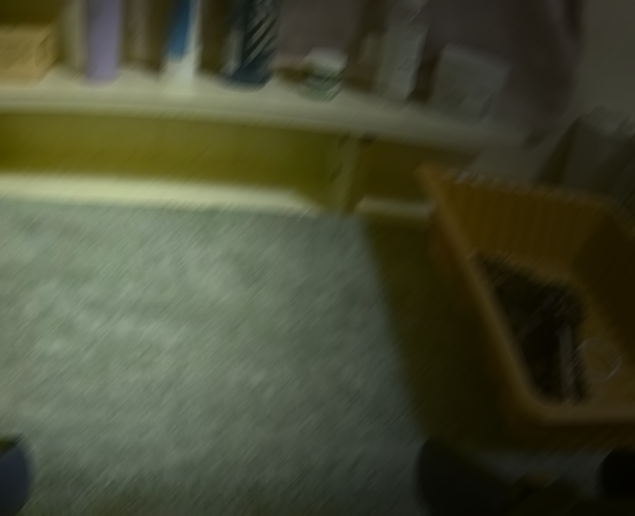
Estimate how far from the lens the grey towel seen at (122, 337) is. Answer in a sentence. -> In camera coordinates, the grey towel seen at (122, 337) has a depth of 13.1 inches.
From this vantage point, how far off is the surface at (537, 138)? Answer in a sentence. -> Looking through the camera, the surface at (537, 138) is about 22.6 inches away.
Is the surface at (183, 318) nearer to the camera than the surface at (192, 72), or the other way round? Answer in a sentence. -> In the depth comparison of the surface at (192, 72) and the surface at (183, 318), the closer one is the surface at (183, 318).
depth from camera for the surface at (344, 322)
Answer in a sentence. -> The range from the camera to the surface at (344, 322) is 15.2 inches.
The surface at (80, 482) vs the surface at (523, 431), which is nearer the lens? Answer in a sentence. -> Comparing how far the surface at (80, 482) and the surface at (523, 431) are from the camera, the nearer is the surface at (80, 482).
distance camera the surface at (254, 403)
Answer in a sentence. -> The z-distance from the camera to the surface at (254, 403) is 12.4 inches.
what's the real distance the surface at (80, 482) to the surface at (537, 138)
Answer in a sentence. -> As the crow flies, the surface at (80, 482) to the surface at (537, 138) is 20.5 inches.
